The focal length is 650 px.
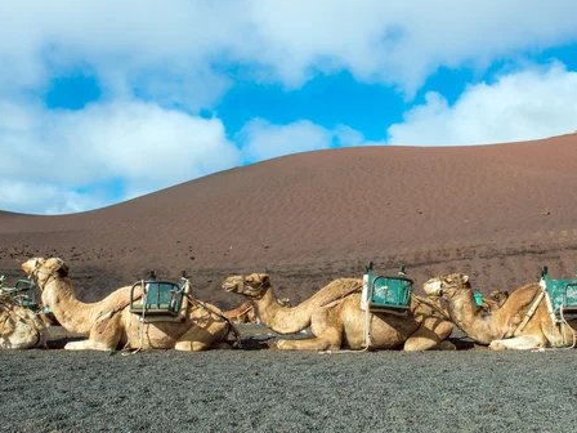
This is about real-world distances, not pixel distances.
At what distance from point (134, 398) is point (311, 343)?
4118 mm

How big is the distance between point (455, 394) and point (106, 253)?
2968 centimetres

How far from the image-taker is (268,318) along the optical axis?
32.6 feet

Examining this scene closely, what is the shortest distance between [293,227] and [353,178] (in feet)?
39.7

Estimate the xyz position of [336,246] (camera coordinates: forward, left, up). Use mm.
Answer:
(34132, -2525, -1580)

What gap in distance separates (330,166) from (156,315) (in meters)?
46.5

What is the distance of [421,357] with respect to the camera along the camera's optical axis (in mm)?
9071

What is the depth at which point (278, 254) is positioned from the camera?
33.6m

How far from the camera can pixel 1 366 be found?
781 centimetres

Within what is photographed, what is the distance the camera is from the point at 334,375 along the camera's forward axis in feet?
24.3

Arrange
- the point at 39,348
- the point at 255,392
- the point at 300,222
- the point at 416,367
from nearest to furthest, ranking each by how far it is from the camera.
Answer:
1. the point at 255,392
2. the point at 416,367
3. the point at 39,348
4. the point at 300,222

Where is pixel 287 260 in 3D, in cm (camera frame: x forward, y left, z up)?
(3195, 3, -217)

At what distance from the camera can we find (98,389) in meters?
6.45

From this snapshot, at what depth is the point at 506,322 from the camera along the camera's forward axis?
411 inches

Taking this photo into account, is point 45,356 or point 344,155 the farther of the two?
point 344,155

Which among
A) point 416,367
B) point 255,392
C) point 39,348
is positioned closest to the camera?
point 255,392

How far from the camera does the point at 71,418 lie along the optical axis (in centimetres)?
523

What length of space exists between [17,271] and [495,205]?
87.4 feet

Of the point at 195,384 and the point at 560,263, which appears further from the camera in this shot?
the point at 560,263

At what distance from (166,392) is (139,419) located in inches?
44.4

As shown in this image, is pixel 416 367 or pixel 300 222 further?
pixel 300 222

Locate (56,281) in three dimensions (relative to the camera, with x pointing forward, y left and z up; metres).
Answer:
(10.10, 3.55, -0.99)

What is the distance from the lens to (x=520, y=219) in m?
34.5
